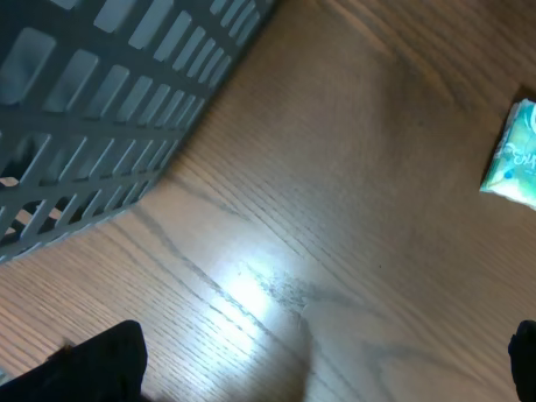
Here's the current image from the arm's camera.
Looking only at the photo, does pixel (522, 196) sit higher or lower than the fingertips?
higher
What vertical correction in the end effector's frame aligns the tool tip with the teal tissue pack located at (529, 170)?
down: 2.5 cm
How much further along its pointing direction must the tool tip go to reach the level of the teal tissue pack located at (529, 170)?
approx. 19.8 cm
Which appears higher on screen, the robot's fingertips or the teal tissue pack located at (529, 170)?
the teal tissue pack located at (529, 170)
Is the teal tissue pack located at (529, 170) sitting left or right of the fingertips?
right
